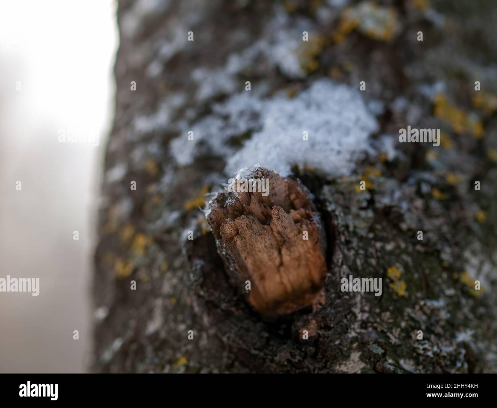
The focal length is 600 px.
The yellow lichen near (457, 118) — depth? 19 centimetres.
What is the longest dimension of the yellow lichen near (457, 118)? 2 centimetres.
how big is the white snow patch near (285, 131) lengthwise 6 centimetres.
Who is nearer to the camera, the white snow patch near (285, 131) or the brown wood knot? The brown wood knot.
